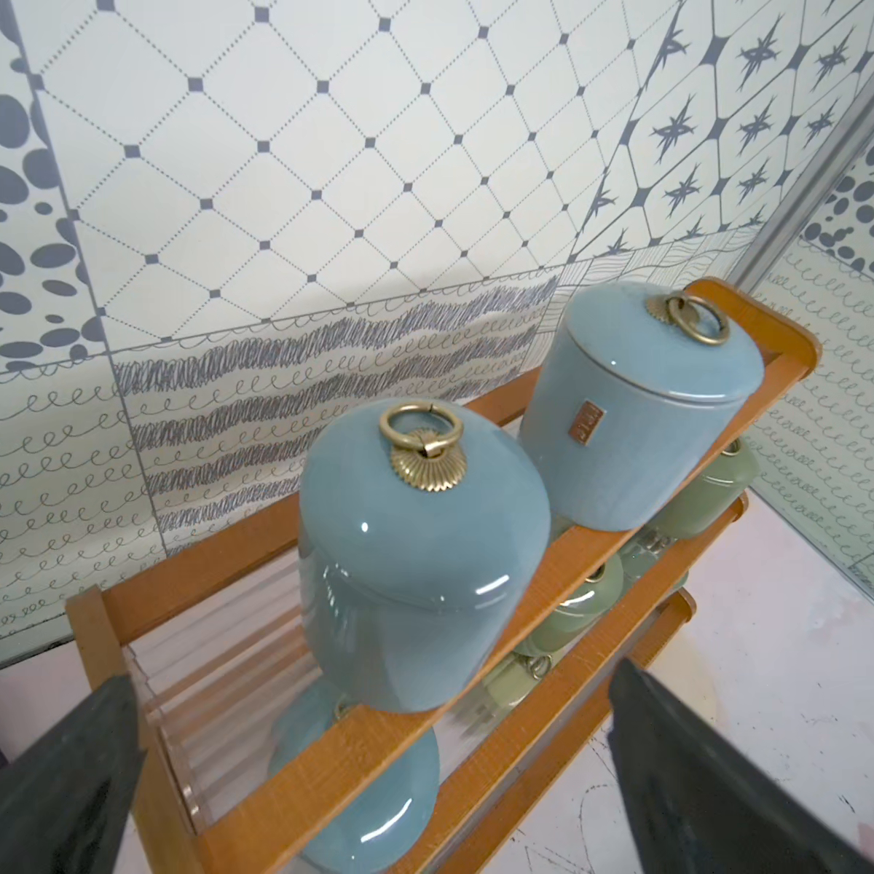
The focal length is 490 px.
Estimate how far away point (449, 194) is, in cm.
35.7
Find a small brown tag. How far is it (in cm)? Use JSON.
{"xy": [588, 416], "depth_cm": 20.4}
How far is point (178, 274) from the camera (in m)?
0.297
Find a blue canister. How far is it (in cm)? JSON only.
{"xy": [652, 368], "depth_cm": 18.6}
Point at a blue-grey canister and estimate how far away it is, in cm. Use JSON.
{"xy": [370, 835], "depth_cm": 19.5}
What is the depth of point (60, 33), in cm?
20.4
